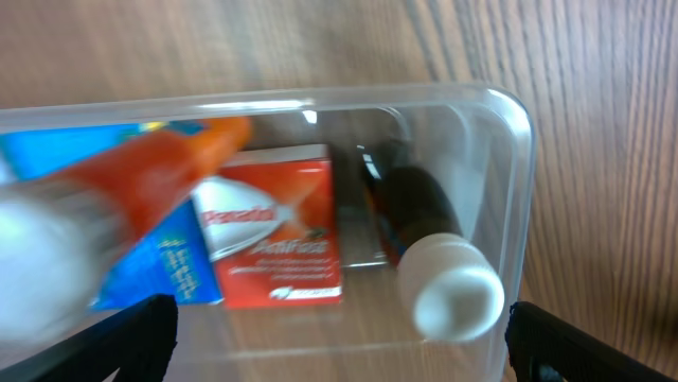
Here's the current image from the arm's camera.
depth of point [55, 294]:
7.6 centimetres
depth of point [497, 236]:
22.6 centimetres
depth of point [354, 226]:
22.2 centimetres
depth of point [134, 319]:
7.6 centimetres
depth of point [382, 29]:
17.9 centimetres
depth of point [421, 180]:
15.3 centimetres
